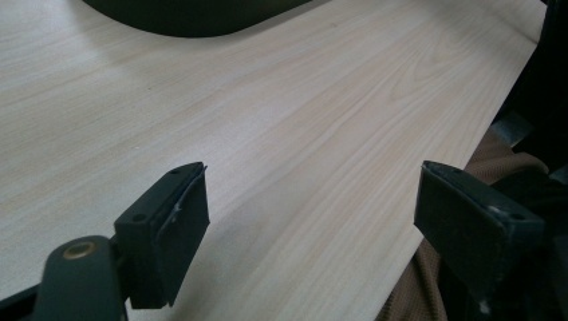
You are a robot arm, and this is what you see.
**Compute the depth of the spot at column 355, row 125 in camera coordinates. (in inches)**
7.7 in

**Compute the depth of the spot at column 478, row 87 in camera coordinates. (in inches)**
10.4 in

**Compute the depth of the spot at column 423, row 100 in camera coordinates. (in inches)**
9.1 in

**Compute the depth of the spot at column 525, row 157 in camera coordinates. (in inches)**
12.9 in

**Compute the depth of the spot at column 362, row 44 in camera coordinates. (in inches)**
9.5 in

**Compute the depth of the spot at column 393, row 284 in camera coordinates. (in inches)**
5.9 in

